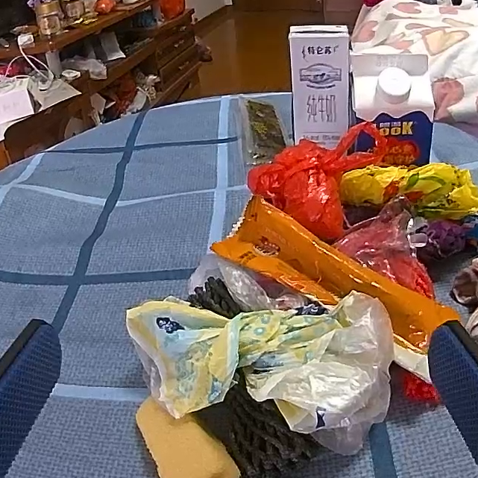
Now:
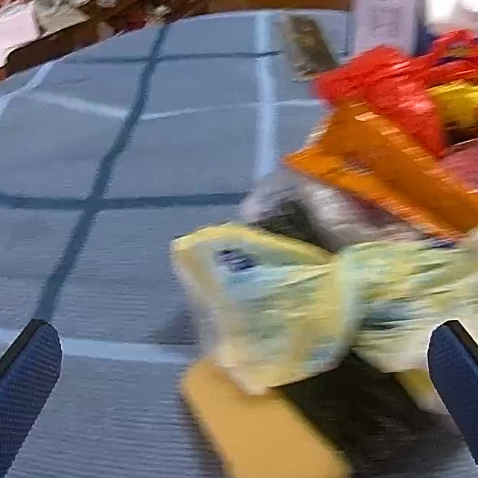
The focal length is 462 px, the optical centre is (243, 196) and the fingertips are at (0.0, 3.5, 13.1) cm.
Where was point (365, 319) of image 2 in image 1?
[245, 366]
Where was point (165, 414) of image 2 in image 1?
[124, 437]
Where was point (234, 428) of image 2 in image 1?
[164, 443]
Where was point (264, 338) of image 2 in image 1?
[183, 380]
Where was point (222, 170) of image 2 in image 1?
[180, 249]
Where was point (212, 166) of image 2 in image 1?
[173, 246]
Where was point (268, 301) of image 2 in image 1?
[187, 354]
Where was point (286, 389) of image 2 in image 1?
[197, 415]
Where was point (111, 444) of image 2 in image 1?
[84, 458]
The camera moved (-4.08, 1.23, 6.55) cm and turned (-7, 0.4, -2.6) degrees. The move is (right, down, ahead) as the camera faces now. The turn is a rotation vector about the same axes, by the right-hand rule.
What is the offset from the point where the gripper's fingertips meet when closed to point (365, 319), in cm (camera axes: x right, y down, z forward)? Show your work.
Match in image 1: (245, 366)
Lens distortion: small
Without the rotation = (245, 366) rotated by (7, -0.4, 2.6) degrees = (236, 304)
Disparity in x = 236 - 365 = -129 px
Pixels from centre = 236 - 243 = -7 px
Depth = (focal length * move right - pixels from centre * move ahead) / disparity = (462 * (-4.08) - (-7) * 6.55) / (-129) = (-1884.96 - (-45.85)) / (-129) = -1839.11 / (-129) = 14.3 cm
Right of the camera ≈ 3.9 cm
Down from the camera ≈ 4.0 cm
Offset = (right, down, depth) - fingertips = (3.9, 4.0, 14.3) - (0.0, 3.5, 13.1) = (3.9, 0.5, 1.2) cm
Would the fingertips close on that exact spot? maybe
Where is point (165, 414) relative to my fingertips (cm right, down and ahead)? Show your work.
Match in image 1: (124, 437)
Lens distortion: too large to triangulate
Depth ≈ 17.1 cm
Right of the camera ≈ -3.2 cm
Down from the camera ≈ 8.8 cm
Offset = (right, down, depth) - fingertips = (-3.2, 8.8, 17.1) - (0.0, 3.5, 13.1) = (-3.2, 5.3, 4.0) cm
Would the fingertips close on that exact spot? no
